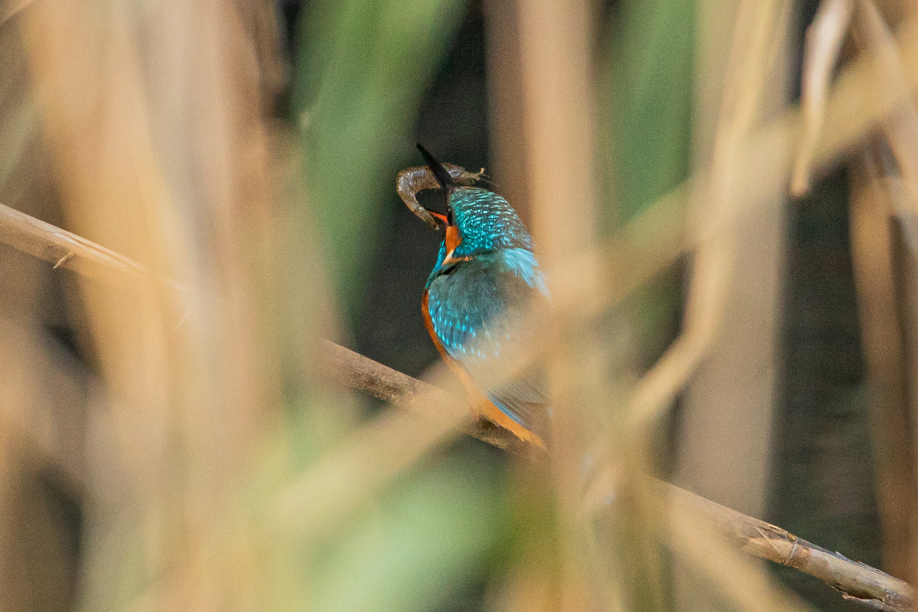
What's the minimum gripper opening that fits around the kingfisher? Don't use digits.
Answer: Fifty-five millimetres
